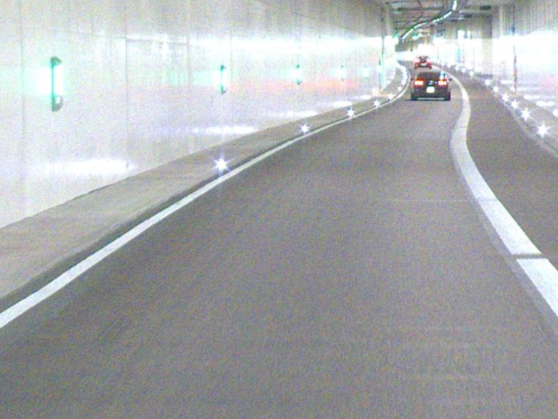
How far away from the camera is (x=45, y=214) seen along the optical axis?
26.6 metres

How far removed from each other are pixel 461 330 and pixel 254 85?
125 feet

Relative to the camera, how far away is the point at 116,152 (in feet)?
107

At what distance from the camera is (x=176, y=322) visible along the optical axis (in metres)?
16.7

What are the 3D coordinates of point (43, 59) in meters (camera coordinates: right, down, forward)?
(-2.26, -1.43, 26.57)

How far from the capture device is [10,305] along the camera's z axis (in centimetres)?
1756

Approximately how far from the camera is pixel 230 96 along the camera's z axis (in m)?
50.0

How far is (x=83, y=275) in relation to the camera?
796 inches

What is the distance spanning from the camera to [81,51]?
2957cm

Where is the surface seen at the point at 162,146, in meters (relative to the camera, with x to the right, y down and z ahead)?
(-1.63, -0.88, 38.61)

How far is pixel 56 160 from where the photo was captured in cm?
2758

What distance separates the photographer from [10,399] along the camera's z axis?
42.4ft

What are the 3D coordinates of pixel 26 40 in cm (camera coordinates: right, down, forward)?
(-233, -155, 2549)

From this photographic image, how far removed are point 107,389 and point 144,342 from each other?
219 cm
